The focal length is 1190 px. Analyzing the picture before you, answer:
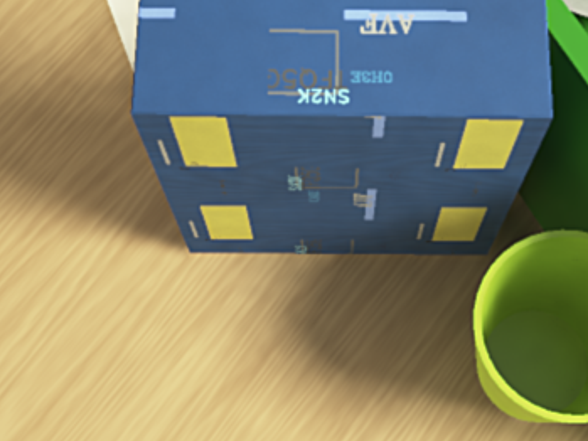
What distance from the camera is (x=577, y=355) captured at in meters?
0.630

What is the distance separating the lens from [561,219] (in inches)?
24.30

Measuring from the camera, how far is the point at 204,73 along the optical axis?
1.518 feet

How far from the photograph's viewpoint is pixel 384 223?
23.40 inches

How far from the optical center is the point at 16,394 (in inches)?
25.10

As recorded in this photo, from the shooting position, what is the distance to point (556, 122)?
0.552 m

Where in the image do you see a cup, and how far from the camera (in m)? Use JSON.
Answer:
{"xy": [568, 329], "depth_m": 0.634}

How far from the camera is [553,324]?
0.635 metres

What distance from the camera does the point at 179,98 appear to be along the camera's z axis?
18.11 inches

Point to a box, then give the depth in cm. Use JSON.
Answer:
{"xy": [341, 113], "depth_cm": 45.6}
